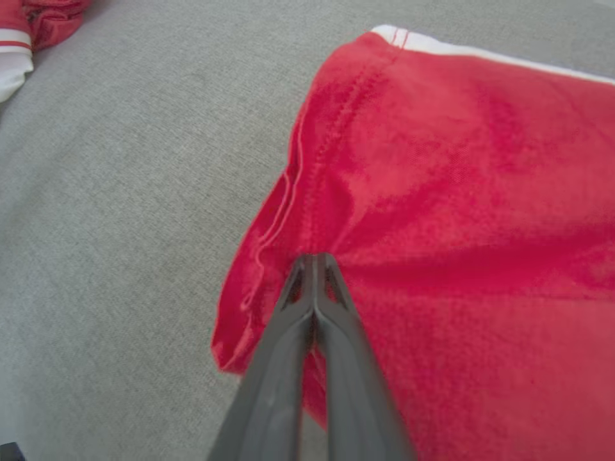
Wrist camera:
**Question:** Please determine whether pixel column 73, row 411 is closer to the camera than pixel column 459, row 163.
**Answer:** No.

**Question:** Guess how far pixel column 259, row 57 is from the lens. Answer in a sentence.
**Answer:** The picture puts pixel column 259, row 57 at a depth of 21.4cm.

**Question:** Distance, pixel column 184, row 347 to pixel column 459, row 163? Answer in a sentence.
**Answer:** A string stretched from pixel column 184, row 347 to pixel column 459, row 163 would measure 13.5cm.

